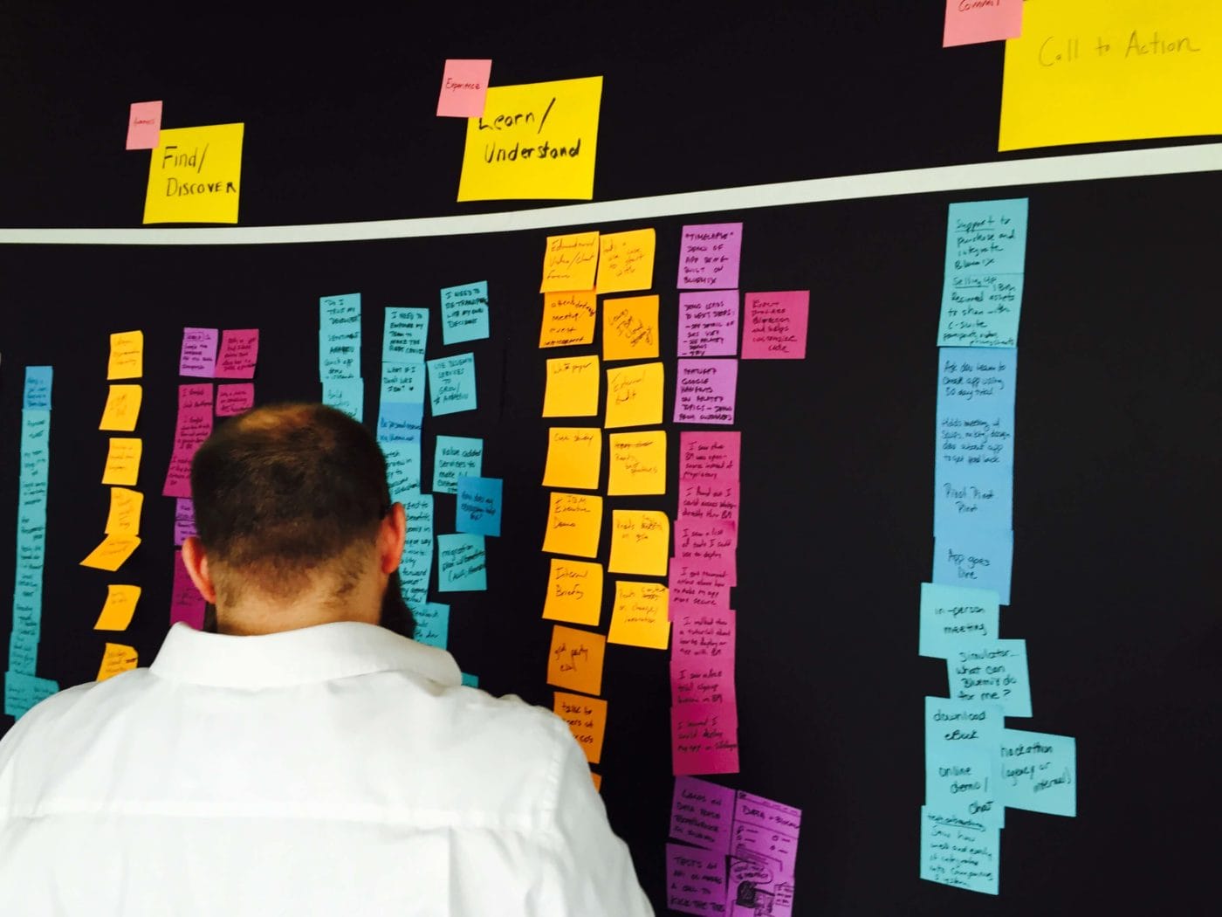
1. Camera distance of the spot at (966, 417)? Report lengths in m. Format: JSON
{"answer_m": 1.197}
2. Distance of the teal sticky note at (1039, 772) from the lens? Report lengths in m. Format: JSON
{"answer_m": 1.152}
3. Which lies at the greater depth: the shirt collar or the blue sticky note at (955, 617)? Format: JSON
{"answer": "blue sticky note"}
4. The spot at (8, 66) and the large yellow sticky note at (533, 143): which one is nearer to the camera? Format: JSON
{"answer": "large yellow sticky note at (533, 143)"}
5. If you measured straight from the teal sticky note at (1039, 772) to the shirt collar at (296, 656) with a ruler, what would you get? Report lengths in m. Format: JSON
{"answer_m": 0.711}
6. how far is it the blue sticky note at (955, 617) to the large yellow sticky note at (533, 143)
Report lengths in m. Format: JSON
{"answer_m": 0.740}
7. How far is the spot at (964, 221) from where the picture was taken? Report lengths in m. Format: JSON
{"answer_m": 1.205}
8. From the camera's point of view, is the spot at (1013, 68) more than 0.52 m away? Format: JSON
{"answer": true}
